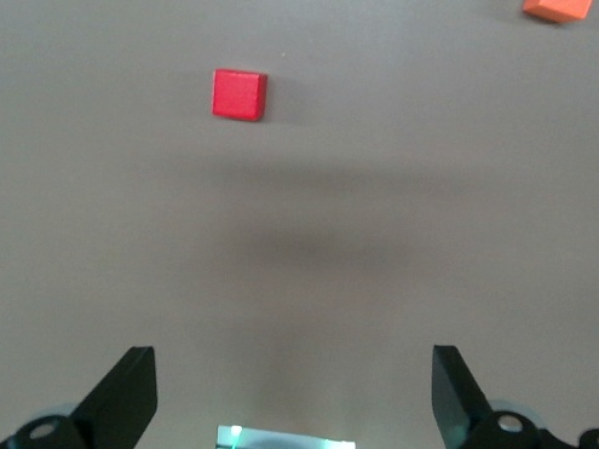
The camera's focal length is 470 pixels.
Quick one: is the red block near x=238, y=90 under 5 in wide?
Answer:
Yep.
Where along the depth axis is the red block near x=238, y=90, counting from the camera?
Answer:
Roughly 49.8 cm.
